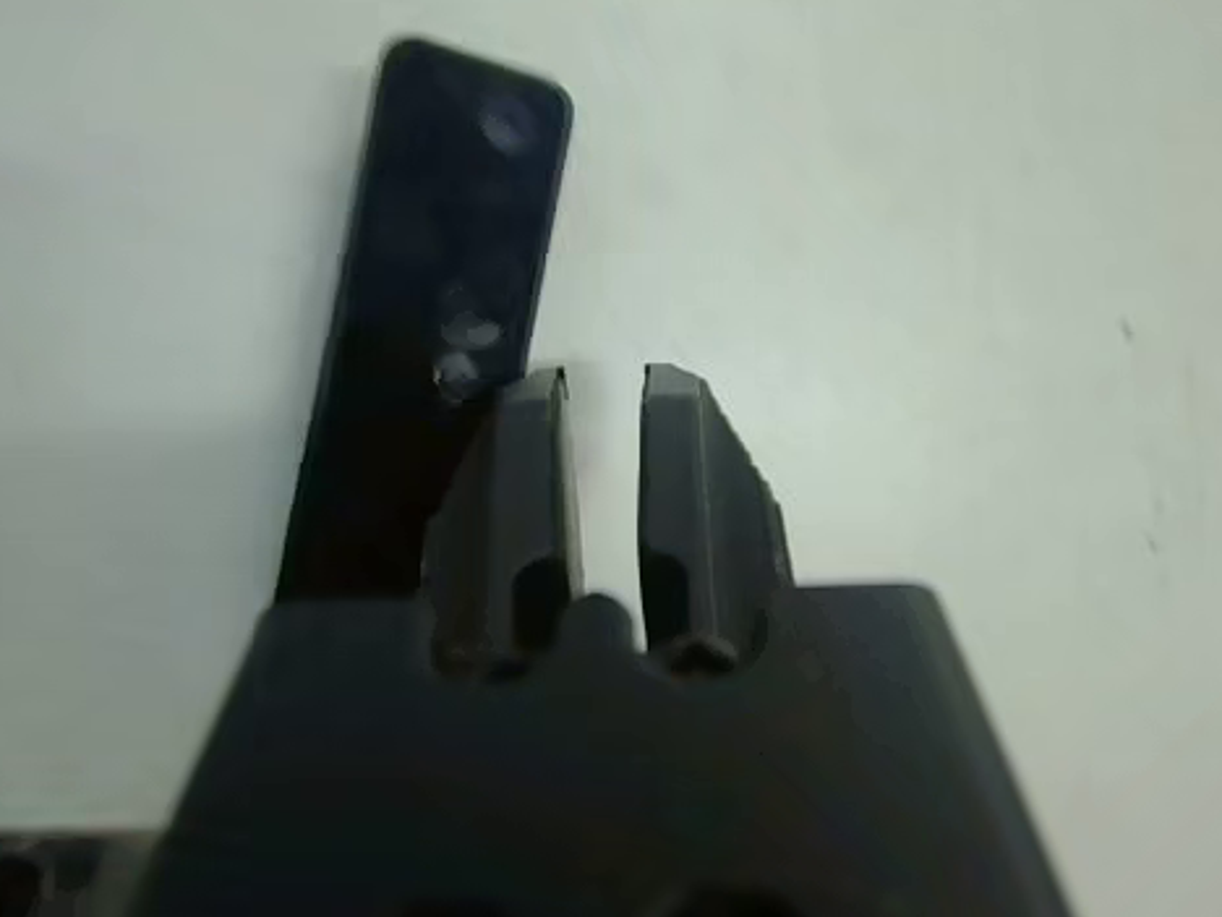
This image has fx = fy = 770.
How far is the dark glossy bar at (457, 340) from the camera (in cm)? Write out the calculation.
Actual size ≈ 2.9 cm
Endpoints: (332, 316), (526, 354)
Size in pixels = √((526 − 332)² + (354 − 316)²) = 198 px
Distance from the camera = focal length × actual size ÷ size in pixels = 770 × 2.9 ÷ 198 = 11.3 cm
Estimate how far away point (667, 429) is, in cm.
9.3
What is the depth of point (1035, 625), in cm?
16.6
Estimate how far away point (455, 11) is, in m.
0.124
